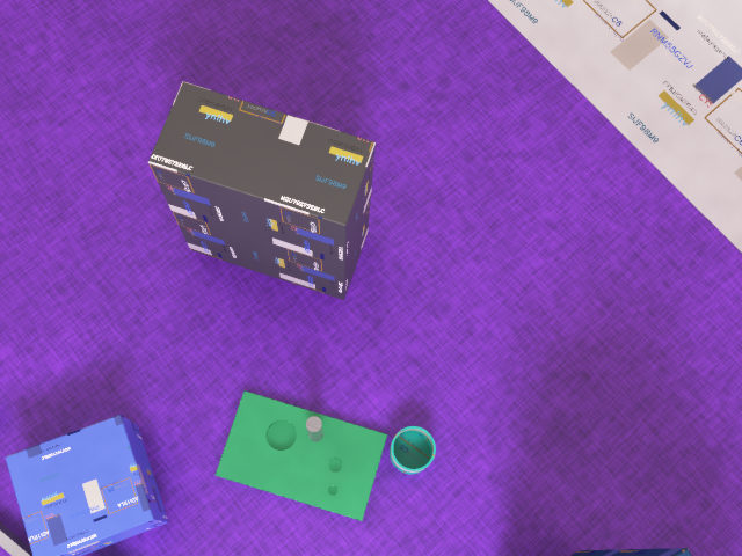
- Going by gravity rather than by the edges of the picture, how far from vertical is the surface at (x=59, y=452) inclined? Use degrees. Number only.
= 90
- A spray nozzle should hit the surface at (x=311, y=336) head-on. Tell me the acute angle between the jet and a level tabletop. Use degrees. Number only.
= 90
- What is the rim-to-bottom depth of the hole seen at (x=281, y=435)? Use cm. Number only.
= 0.5
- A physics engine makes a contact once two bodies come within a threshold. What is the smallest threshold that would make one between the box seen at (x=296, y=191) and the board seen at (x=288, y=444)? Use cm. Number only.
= 9.6
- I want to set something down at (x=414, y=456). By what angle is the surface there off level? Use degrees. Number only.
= 0
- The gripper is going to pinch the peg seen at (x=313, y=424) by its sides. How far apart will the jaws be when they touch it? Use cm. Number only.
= 1.2
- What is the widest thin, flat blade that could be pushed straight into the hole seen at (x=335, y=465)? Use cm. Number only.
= 1.1
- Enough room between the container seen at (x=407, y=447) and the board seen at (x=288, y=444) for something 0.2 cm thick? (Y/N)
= Y
